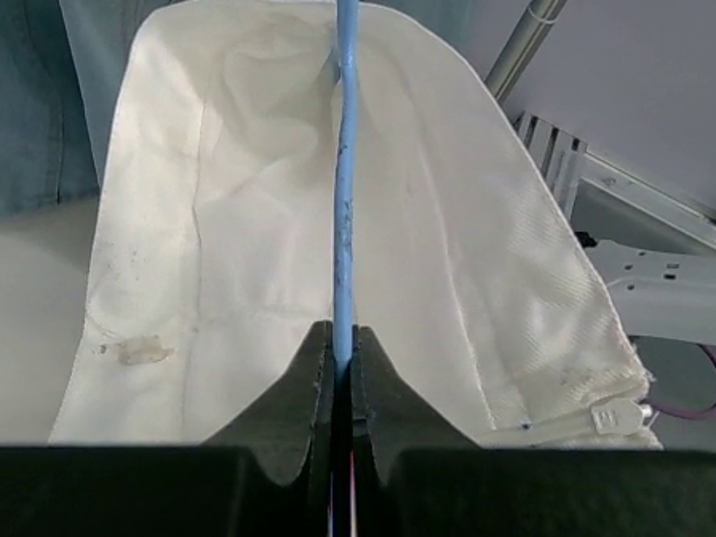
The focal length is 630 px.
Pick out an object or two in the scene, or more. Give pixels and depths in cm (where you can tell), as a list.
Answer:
- blue wire (347, 107)
- open waistband (242, 187): 22.8 cm

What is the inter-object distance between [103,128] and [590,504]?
1.265ft

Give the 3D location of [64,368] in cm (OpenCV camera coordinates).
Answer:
(-23.5, 8.0, 49.6)

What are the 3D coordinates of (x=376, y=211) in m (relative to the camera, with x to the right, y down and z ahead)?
(0.006, -0.019, 0.210)

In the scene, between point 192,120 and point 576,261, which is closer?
point 576,261

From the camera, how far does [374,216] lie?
21.0 cm

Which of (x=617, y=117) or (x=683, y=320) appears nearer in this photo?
(x=683, y=320)

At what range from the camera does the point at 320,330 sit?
136 millimetres

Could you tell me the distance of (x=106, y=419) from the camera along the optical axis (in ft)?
0.619

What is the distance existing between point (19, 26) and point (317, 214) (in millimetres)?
274

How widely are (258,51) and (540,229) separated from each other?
12.1 cm

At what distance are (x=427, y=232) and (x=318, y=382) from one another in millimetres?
100

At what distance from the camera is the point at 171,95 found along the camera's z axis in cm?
22.0

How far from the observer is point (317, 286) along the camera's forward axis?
218 mm

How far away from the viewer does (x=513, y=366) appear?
0.165 m

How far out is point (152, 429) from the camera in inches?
7.65

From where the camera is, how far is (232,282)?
0.713ft

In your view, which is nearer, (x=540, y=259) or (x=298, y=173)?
(x=540, y=259)
